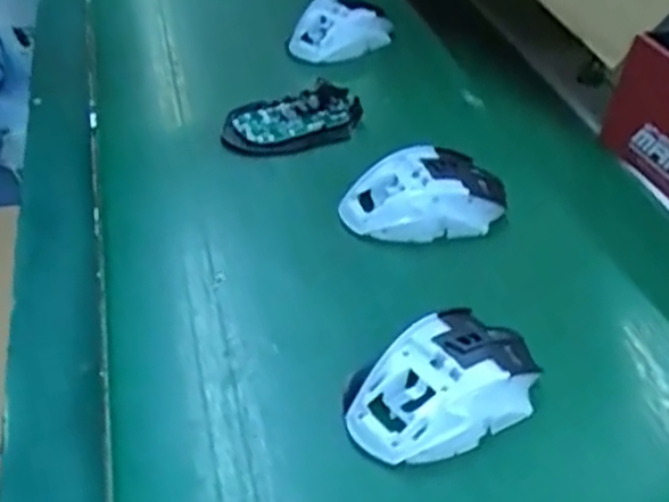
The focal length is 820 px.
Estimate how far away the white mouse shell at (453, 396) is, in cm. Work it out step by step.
Endpoints: (350, 438), (523, 338)
Actual span ≈ 10.5 cm
Apparent span = √((523 - 350)² + (438 - 338)²) = 200 px
Depth = focal length · actual span / apparent span = 820 · 10.5 / 200 = 43.0 cm
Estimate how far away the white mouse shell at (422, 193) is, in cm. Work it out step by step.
Endpoints: (338, 204), (506, 203)
Actual span ≈ 11.4 cm
Apparent span = √((506 - 338)² + (204 - 203)²) = 168 px
Depth = focal length · actual span / apparent span = 820 · 11.4 / 168 = 55.6 cm
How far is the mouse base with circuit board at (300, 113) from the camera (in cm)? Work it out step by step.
Endpoints: (221, 141), (360, 101)
Actual span ≈ 11.4 cm
Apparent span = √((360 - 221)² + (141 - 101)²) = 145 px
Depth = focal length · actual span / apparent span = 820 · 11.4 / 145 = 64.5 cm
